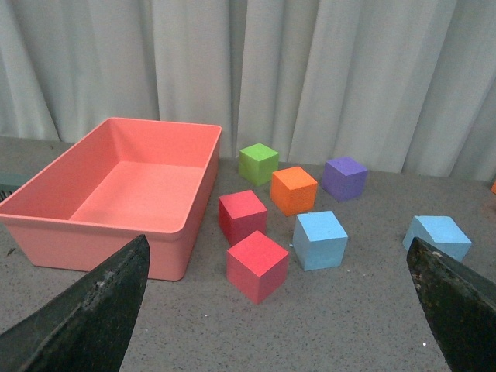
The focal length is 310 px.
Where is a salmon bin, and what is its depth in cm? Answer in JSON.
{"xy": [136, 177], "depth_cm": 63.8}
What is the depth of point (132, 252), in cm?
8.7
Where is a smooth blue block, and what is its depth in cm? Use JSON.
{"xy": [319, 235], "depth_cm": 43.3}
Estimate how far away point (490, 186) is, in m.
0.694
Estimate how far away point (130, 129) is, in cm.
64.9
